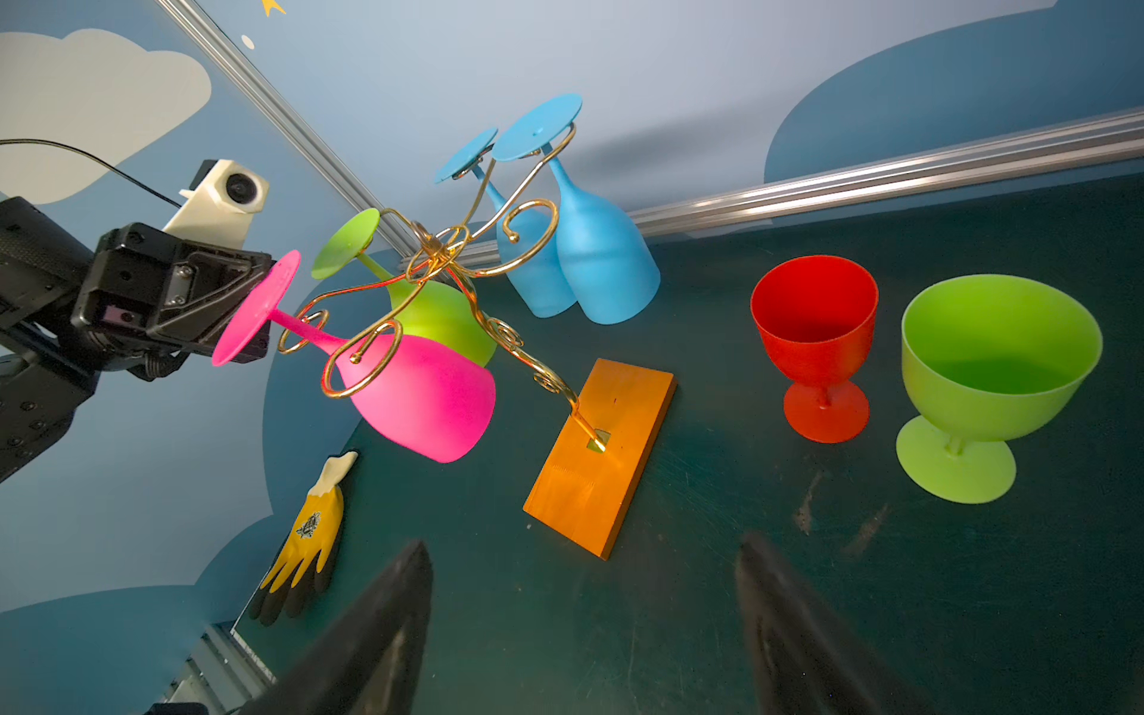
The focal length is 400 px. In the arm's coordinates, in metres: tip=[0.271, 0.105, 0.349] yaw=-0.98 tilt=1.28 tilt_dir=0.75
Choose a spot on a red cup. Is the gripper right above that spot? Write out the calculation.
Red cup: at (816, 296)
Going straight down, the gripper lands at: (773, 703)
Gap right in the picture ≈ 0.129 m
Gap up in the picture ≈ 0.236 m
Picture right, in the arm's axes = (cos(yaw), sin(yaw)) = (cos(-0.98), sin(-0.98)) = (0.557, -0.830)
Picture up, in the arm's axes = (-sin(yaw), cos(yaw)) = (0.830, 0.557)
Move = gap right × picture right + gap up × picture up = 0.129 × (0.557, -0.830) + 0.236 × (0.830, 0.557) = (0.268, 0.024) m
New position = tip + move = (0.271, 0.105) + (0.268, 0.024) = (0.539, 0.129) m
Distance to move = √(0.268² + 0.024²) = 0.269 m
Lined up (within 0.02 m)? 0.269 ≥ 0.02, so no
